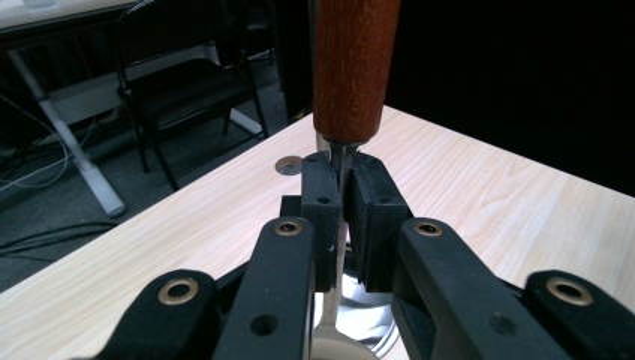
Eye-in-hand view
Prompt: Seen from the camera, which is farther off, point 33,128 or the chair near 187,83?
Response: point 33,128

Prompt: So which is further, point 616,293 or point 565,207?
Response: point 565,207

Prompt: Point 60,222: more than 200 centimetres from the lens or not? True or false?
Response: false

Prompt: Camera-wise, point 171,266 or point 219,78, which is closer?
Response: point 171,266

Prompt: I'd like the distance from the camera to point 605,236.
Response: 38.7 centimetres

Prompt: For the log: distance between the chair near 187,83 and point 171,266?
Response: 105.8 centimetres

